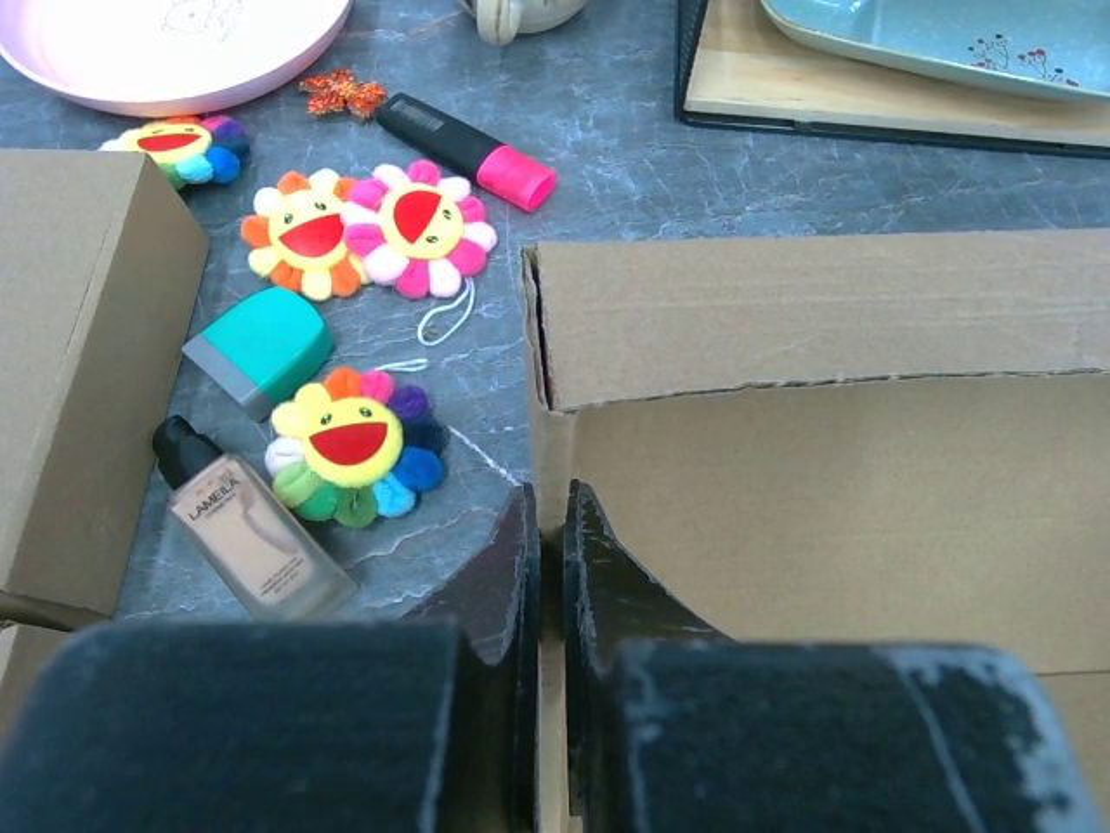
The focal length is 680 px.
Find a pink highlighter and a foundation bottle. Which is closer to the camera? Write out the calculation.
Pink highlighter: at (510, 174), depth ≈ 33.9 cm
Foundation bottle: at (248, 537), depth ≈ 24.5 cm
Comparison: 24.5 < 33.9
Closer to the camera: foundation bottle
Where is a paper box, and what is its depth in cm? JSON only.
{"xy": [101, 247], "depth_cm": 25.8}
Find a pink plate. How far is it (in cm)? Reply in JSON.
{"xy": [151, 59], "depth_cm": 38.1}
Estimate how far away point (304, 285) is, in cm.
31.6
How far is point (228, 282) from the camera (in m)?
0.33
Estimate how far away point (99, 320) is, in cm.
24.9
